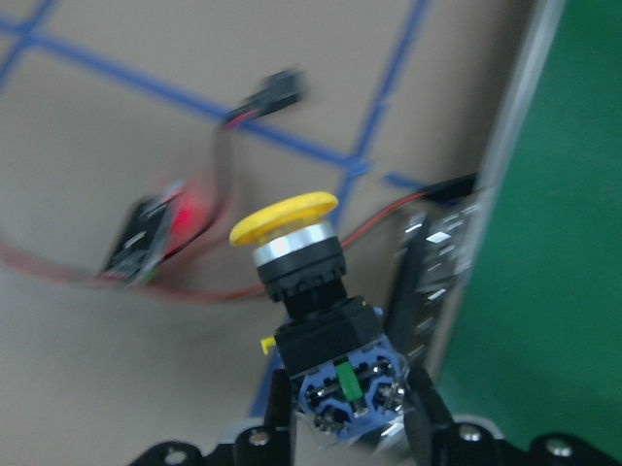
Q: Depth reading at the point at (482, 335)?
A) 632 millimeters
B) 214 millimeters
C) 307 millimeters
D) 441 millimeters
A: B
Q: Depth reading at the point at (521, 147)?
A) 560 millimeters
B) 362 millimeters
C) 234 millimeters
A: C
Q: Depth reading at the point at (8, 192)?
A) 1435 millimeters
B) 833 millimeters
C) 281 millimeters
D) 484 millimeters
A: C
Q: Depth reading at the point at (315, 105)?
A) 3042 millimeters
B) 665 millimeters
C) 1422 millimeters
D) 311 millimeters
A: D
